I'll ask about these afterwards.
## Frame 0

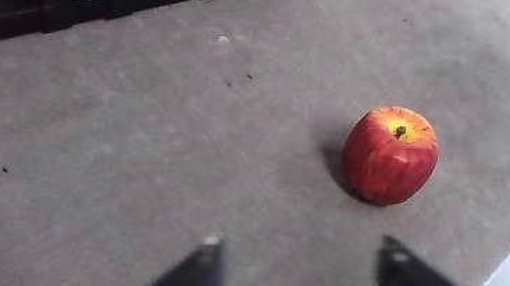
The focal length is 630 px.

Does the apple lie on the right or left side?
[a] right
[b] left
[a] right
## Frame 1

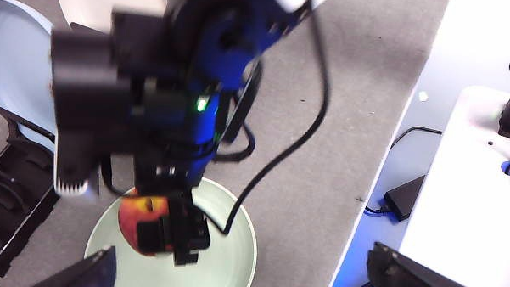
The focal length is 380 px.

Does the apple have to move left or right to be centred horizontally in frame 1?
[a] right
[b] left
[a] right
